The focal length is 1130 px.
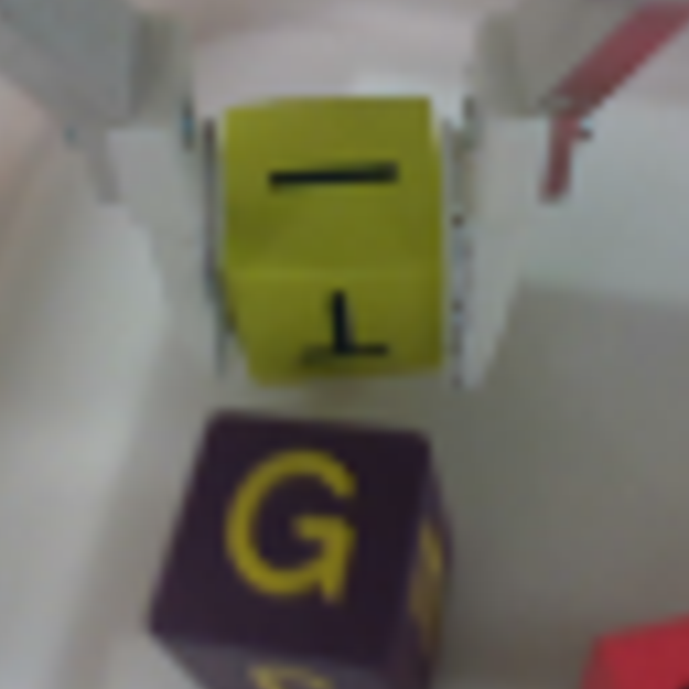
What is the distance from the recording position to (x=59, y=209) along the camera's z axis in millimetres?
267

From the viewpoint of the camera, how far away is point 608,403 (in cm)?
23.0

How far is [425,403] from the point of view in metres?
0.232

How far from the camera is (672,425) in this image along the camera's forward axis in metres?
0.227

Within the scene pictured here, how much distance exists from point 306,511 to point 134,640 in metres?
0.059

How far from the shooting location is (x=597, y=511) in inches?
8.63

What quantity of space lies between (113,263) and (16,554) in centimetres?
6.9

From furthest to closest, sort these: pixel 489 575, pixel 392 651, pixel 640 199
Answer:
1. pixel 640 199
2. pixel 489 575
3. pixel 392 651

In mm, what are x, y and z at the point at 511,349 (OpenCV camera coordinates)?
(35, 1, 238)

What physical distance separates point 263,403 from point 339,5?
4.28 inches

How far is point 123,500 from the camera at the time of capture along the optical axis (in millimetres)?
231

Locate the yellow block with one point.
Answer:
[339, 242]

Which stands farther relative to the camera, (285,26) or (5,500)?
(285,26)

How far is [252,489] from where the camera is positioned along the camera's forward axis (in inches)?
7.19

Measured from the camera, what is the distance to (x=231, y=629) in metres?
0.171

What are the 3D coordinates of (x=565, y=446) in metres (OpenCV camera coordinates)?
(0.044, 0.021, 0.226)

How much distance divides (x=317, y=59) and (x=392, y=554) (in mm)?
143

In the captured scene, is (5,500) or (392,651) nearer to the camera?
(392,651)
